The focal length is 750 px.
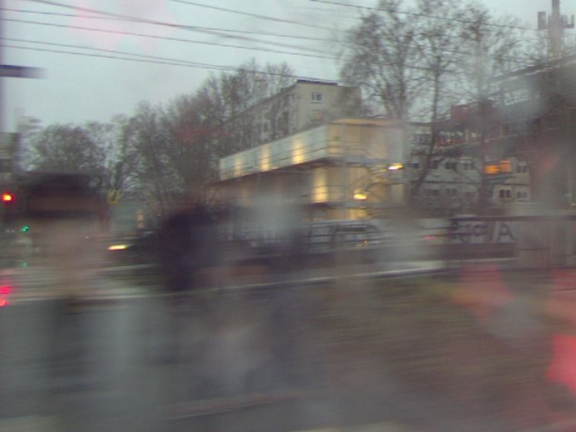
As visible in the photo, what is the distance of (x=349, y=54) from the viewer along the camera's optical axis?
12688 mm

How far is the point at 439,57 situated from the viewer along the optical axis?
2457 inches

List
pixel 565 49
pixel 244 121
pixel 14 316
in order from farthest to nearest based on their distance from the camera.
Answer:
pixel 565 49 > pixel 14 316 > pixel 244 121

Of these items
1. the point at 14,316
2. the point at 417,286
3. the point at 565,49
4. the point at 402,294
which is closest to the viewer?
the point at 14,316

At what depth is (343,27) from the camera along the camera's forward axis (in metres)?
12.6

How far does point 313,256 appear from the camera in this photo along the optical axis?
5954mm

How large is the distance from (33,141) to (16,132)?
0.16 metres

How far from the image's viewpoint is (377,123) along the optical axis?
5321 centimetres

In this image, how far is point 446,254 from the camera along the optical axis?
12087 mm

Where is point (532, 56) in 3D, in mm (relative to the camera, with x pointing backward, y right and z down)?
(-62193, 21195, -13360)

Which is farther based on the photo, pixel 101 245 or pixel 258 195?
pixel 101 245

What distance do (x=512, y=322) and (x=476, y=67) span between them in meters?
59.6

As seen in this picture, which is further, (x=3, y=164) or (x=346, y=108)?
(x=346, y=108)

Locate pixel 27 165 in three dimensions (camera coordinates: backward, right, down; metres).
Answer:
(-6.48, -2.05, -0.40)

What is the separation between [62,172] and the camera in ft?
21.3

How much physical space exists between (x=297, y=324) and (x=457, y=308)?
4665 mm

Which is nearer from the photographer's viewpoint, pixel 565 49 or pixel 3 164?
pixel 3 164

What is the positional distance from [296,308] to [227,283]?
2.20 ft

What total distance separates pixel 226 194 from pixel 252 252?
0.49 meters

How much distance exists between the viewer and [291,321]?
5983 mm

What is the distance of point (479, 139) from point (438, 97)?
418 inches

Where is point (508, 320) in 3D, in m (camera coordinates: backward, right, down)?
(-9.02, 2.75, 1.25)

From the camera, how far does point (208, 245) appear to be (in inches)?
222
